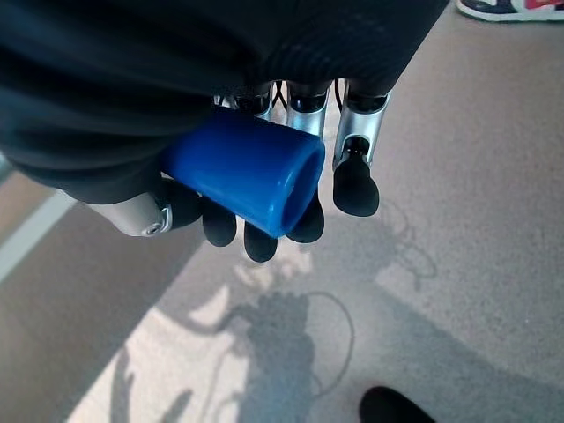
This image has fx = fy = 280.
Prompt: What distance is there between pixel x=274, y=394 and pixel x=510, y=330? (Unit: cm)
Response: 33.2

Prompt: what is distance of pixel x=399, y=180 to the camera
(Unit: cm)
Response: 48.1

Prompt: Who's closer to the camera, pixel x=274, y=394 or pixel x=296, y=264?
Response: pixel x=274, y=394

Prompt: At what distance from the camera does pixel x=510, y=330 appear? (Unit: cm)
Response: 37.5

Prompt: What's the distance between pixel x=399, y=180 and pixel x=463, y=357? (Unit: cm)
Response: 27.8

